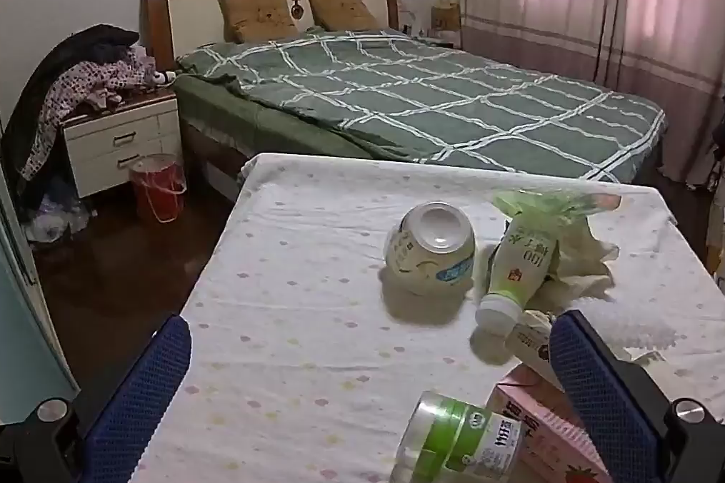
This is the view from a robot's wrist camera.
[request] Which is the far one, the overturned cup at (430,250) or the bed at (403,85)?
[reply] the bed
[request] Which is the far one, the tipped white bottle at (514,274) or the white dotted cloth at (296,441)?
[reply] the tipped white bottle
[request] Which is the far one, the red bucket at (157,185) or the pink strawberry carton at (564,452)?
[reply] the red bucket
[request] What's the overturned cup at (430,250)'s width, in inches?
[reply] approximately 3.3 inches
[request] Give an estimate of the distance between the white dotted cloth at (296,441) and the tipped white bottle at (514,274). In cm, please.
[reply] approximately 22.7 centimeters
